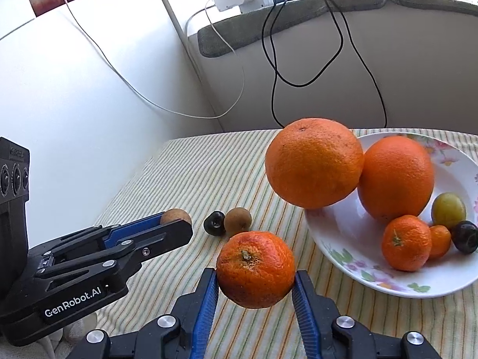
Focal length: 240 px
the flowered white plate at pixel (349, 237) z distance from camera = 17.9 cm
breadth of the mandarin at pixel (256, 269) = 3.7 cm
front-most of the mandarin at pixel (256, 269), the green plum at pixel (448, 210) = the mandarin
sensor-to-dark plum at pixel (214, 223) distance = 24.1 cm
